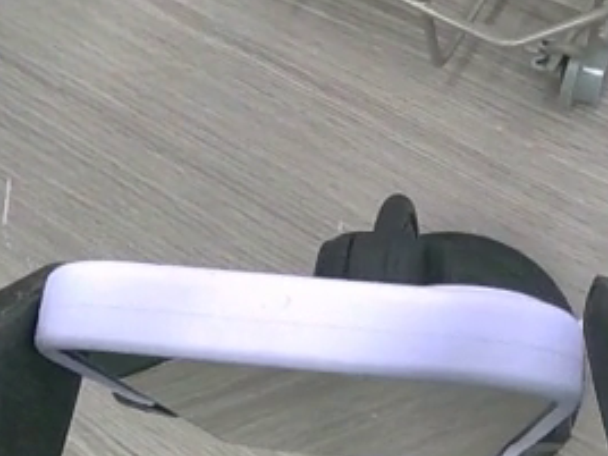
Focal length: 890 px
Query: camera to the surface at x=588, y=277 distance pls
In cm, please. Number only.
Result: 37.3
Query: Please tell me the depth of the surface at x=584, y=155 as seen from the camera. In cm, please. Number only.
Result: 38.8
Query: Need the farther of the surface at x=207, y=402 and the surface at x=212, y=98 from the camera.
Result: surface at x=212, y=98
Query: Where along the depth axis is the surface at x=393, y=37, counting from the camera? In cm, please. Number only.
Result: 42.3
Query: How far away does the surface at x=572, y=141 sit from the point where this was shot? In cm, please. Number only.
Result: 39.0
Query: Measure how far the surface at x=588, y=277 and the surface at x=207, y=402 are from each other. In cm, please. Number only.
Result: 26.8
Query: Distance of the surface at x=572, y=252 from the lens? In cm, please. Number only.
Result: 37.7
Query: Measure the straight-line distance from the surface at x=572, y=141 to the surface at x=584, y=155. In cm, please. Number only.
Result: 0.8
